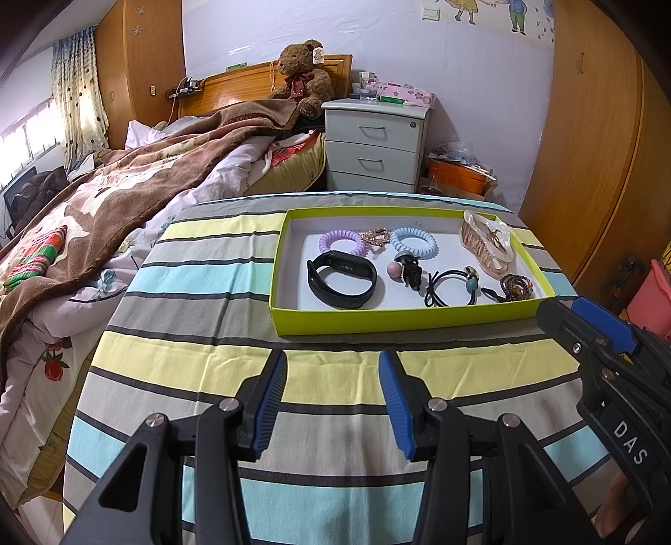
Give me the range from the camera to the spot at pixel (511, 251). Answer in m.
Close to 0.236 meters.
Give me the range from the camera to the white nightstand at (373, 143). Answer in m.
Close to 0.878 meters.
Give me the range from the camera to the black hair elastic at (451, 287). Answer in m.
Close to 0.241 meters.
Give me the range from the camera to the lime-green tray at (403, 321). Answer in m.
Close to 0.195 meters.
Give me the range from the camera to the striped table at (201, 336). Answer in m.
Close to 0.204 meters.
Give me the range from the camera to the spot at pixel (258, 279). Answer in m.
Close to 0.252 meters.
